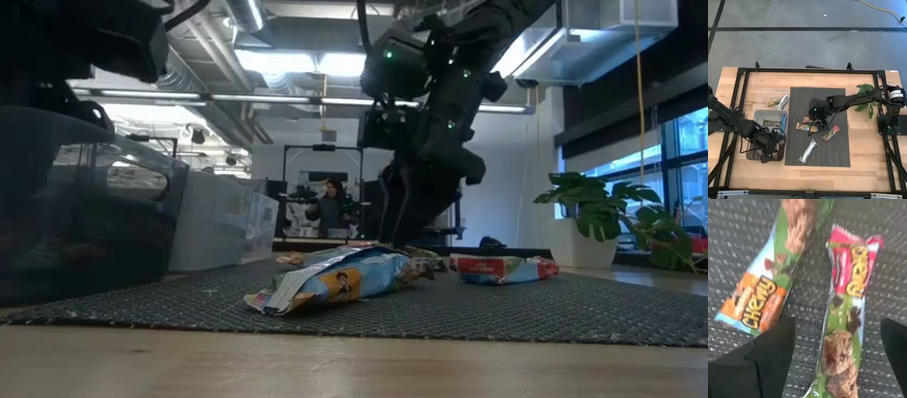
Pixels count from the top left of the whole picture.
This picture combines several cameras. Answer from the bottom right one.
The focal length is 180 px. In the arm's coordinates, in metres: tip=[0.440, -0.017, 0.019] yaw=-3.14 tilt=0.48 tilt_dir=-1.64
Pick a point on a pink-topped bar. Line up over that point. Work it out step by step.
Pink-topped bar: pixel (845, 331)
Where the gripper would land: (840, 328)
Error right in the image ≈ 0.003 m
Error up in the image ≈ -0.002 m
Image right, in the arm's axes = (cos(yaw), sin(yaw)) = (cos(-3.14), sin(-3.14)) = (-1.000, -0.002)
Image up, in the arm's axes = (-sin(yaw), cos(yaw)) = (0.002, -1.000)
Move = error right * image right + error up * image up = 0.003 * (-1.000, -0.002) + (-0.002) * (0.002, -1.000) = (-0.003, 0.002) m
Target = tip + move = (0.440, -0.017) + (-0.003, 0.002) = (0.437, -0.015) m
Distance to move = sqrt((-0.003)^2 + 0.002^2) = 0.004 m
Lined up before moving (within 0.02 m)? 0.004 < 0.02, so yes
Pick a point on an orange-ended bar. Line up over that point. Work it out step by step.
Orange-ended bar: pixel (765, 293)
Where the gripper would land: (840, 328)
Error right in the image ≈ -0.046 m
Error up in the image ≈ 0.021 m
Image right, in the arm's axes = (cos(yaw), sin(yaw)) = (cos(-3.14), sin(-3.14)) = (-1.000, -0.002)
Image up, in the arm's axes = (-sin(yaw), cos(yaw)) = (0.002, -1.000)
Move = error right * image right + error up * image up = -0.046 * (-1.000, -0.002) + 0.021 * (0.002, -1.000) = (0.046, -0.021) m
Target = tip + move = (0.440, -0.017) + (0.046, -0.021) = (0.486, -0.038) m
Distance to move = sqrt(0.046^2 + (-0.021)^2) = 0.051 m
Lined up before moving (within 0.02 m)? 0.051 >= 0.02, so no
